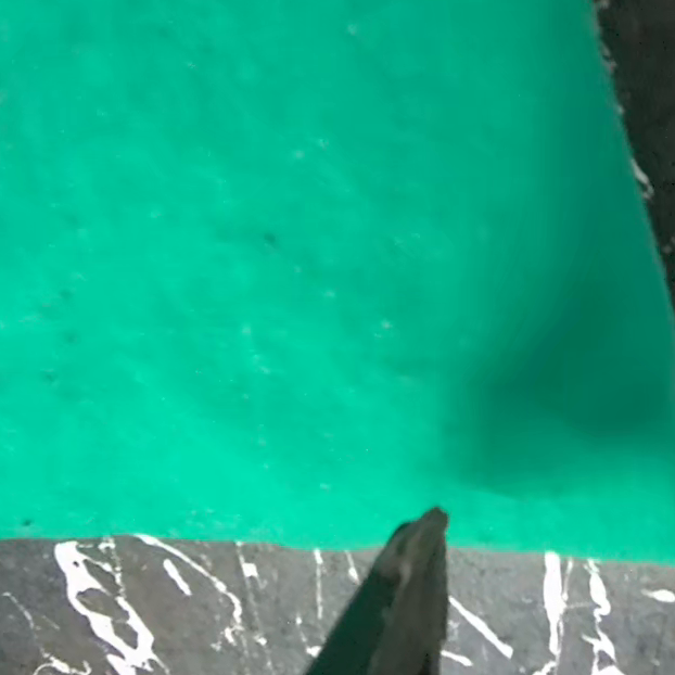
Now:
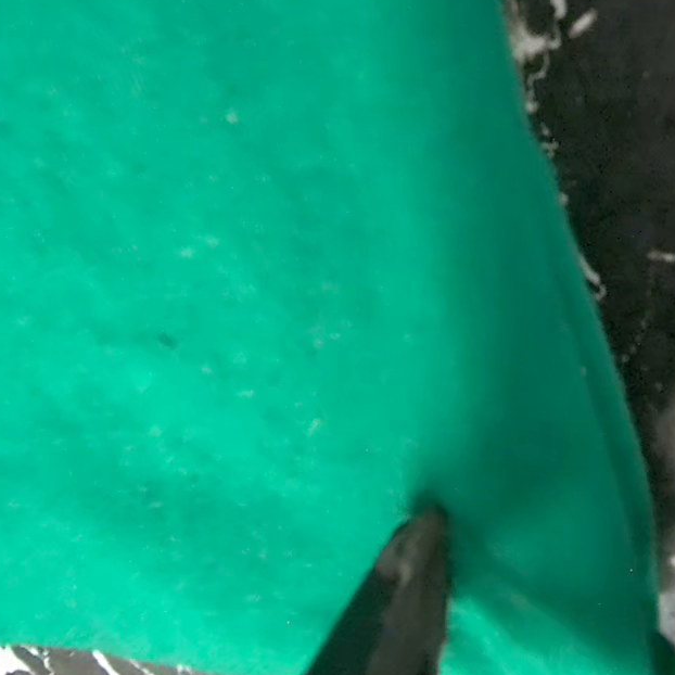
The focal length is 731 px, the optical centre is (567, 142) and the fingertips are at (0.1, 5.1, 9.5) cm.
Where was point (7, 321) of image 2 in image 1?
[142, 214]
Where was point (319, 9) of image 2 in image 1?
out of view
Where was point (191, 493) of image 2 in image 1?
[272, 390]
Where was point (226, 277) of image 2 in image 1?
[328, 177]
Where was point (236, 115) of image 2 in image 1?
[355, 28]
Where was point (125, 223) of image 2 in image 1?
[252, 123]
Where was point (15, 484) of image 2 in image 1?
[138, 363]
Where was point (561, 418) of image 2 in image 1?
[608, 314]
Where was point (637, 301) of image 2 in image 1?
out of view
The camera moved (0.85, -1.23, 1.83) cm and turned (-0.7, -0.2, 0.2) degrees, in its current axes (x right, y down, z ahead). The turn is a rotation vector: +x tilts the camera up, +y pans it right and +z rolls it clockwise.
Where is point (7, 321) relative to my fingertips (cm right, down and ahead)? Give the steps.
Match in image 1: (142, 214)
Lens distortion: small
Corrected for the turn = (142, 214) rotated by (0.7, 0.2, -0.2) degrees = (146, 206)
Disparity in x = 146 - 7 = 139 px
Pixels from centre = 146 - 567 = -421 px
Depth = (focal length * move right - pixels from centre * move ahead) / disparity = (731 * 0.85 - (-421) * 1.83) / 139 = (621.35 - (-770.43)) / 139 = 1391.78 / 139 = 10.0 cm
Right of the camera ≈ -7.7 cm
Down from the camera ≈ 2.3 cm
From the fingertips = (right, down, depth) - fingertips = (-7.7, 2.3, 10.0) - (0.1, 5.1, 9.5) = (-7.8, -2.8, 0.5) cm
Is that point where the fingertips would close? no
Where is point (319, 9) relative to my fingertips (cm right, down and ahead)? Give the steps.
Match in image 1: out of view, so can't triangulate
Depth by eye ≈ 7.6 cm
Right of the camera = (x - centre x) * depth / focal length = (319 - 567) * 7.6 / 731 = -2.6 cm
Down from the camera = (y - centre y) * depth / focal length = (9 - 142) * 7.6 / 731 = -1.4 cm
From the fingertips = (right, down, depth) - fingertips = (-2.6, -1.4, 7.6) - (0.1, 5.1, 9.5) = (-2.7, -6.5, -1.9) cm
Is that point where the fingertips would close? no
